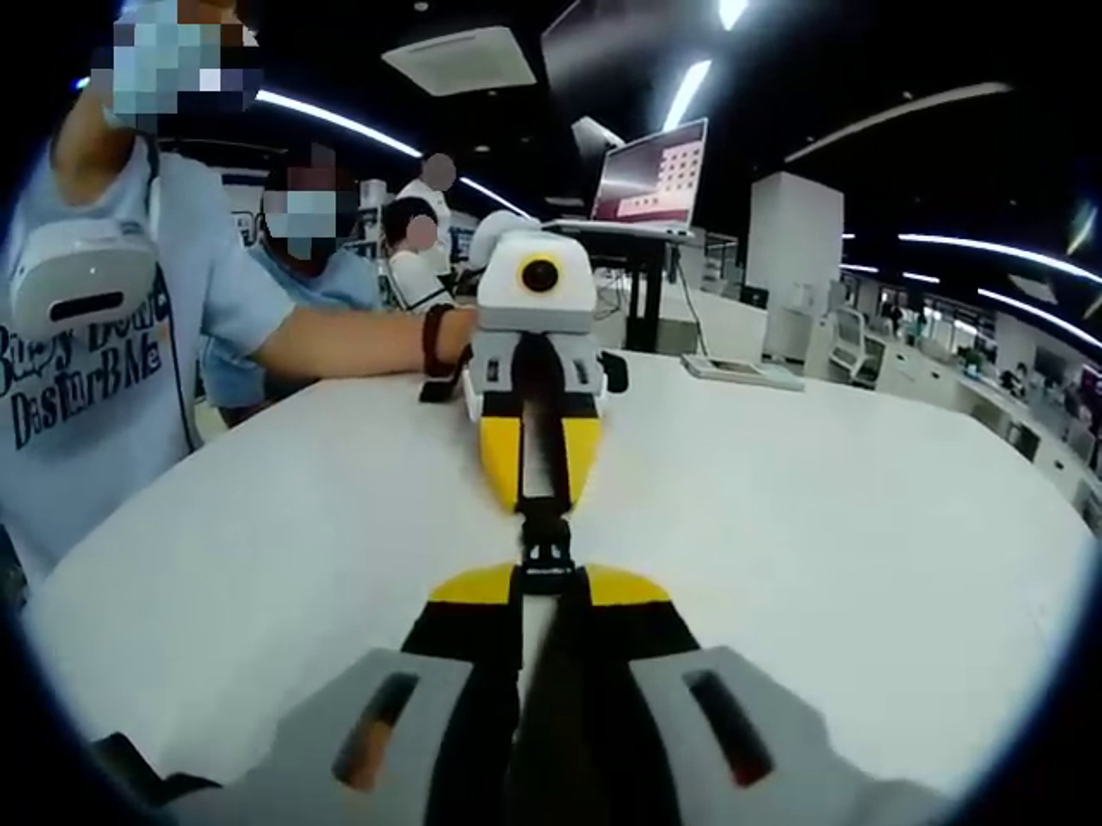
Q1. Can you estimate how wide the small black plastic buckle at x=544, y=534 actually is?
A1. 0.7 inches

